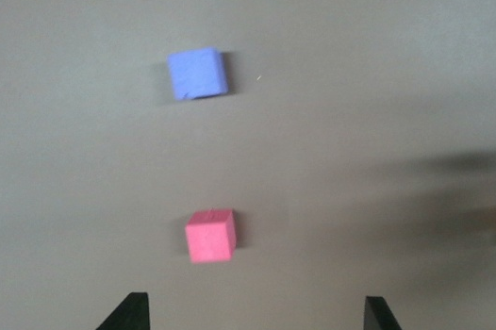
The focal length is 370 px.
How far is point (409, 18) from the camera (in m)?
0.51
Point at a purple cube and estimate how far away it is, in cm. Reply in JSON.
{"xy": [197, 74], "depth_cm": 47.6}
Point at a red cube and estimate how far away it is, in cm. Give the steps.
Pixel: (209, 235)
Opposite edges: (212, 209), (215, 261)
Span in the image = √((215 − 212)² + (261 − 209)²) = 52 px
Physical span ≈ 8.1 cm
Depth = focal length × physical span / span in the image = 370 × 8.1 / 52 = 57.6 cm
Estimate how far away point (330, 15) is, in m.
0.51
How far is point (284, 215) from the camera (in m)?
0.58
